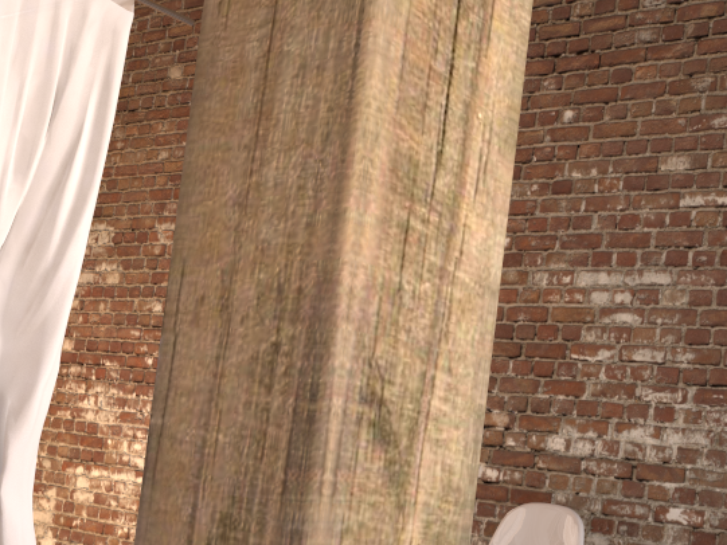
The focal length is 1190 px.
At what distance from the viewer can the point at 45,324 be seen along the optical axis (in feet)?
9.69

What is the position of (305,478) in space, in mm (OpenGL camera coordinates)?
(-61, -217, -1251)

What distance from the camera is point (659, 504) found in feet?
12.5

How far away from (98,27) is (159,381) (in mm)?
1859

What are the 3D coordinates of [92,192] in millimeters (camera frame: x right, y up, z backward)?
(-647, 185, -3024)

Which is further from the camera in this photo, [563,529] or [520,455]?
[520,455]

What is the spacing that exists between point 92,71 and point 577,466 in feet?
6.70

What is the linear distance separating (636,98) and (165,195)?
2525 mm

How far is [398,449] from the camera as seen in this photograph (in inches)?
52.7

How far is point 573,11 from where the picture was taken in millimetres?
4454

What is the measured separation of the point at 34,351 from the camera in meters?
2.94

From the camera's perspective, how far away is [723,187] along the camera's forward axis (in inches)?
153

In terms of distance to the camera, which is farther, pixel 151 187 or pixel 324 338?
pixel 151 187

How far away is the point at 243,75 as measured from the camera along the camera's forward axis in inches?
56.6

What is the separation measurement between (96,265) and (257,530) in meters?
4.99

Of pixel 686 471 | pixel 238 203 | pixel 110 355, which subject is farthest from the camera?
pixel 110 355

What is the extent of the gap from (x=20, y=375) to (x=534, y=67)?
2.37 m

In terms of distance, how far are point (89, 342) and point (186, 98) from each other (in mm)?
1277

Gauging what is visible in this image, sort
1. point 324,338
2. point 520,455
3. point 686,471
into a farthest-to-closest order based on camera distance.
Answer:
point 520,455
point 686,471
point 324,338

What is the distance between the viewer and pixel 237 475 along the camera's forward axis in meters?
1.32

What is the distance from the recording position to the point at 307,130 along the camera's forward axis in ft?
4.43

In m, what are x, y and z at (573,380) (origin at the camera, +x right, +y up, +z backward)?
(0.74, -0.38, -4.13)

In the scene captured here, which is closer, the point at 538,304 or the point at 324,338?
the point at 324,338
